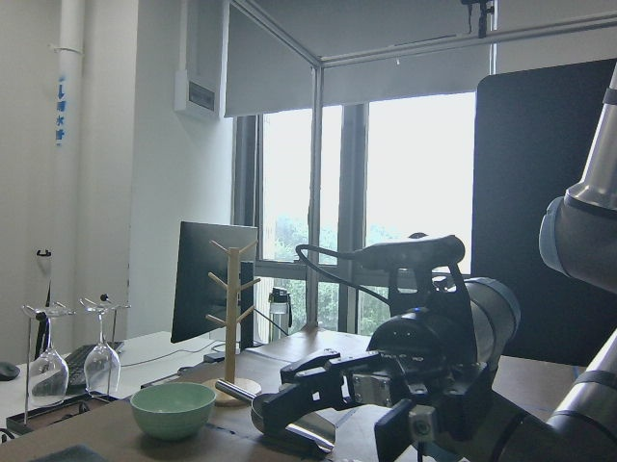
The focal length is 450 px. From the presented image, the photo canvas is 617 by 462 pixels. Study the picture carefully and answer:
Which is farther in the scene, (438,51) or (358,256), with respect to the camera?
(438,51)

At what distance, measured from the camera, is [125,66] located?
2503 millimetres

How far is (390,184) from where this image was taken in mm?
3032

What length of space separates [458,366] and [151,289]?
259.2 centimetres

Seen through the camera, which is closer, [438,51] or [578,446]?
[578,446]

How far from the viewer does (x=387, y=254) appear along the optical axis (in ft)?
1.222

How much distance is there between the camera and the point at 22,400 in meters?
1.073

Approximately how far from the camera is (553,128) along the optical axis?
7.411 feet

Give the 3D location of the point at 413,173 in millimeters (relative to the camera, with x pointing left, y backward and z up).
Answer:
(-688, -2967, 397)

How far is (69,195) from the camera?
2561mm

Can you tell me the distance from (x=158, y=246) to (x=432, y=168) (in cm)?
179.4

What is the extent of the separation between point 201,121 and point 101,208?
916 mm

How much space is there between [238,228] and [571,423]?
1.235m

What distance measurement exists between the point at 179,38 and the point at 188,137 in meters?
0.606

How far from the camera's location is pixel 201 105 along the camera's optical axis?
295.6 cm

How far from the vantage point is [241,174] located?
3.450m

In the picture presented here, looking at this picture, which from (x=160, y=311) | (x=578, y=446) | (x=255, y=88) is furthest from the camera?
(x=255, y=88)

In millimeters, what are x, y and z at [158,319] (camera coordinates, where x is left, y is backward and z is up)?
(915, -2730, -521)

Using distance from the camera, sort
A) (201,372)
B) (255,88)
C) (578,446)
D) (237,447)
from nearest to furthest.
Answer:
(578,446) < (237,447) < (201,372) < (255,88)

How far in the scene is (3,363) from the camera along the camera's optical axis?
1270 mm

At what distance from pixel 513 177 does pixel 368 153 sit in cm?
102.5

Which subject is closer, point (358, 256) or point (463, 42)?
point (358, 256)

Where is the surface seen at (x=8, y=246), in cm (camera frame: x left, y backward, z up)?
(172.6, -256.4, -7.6)
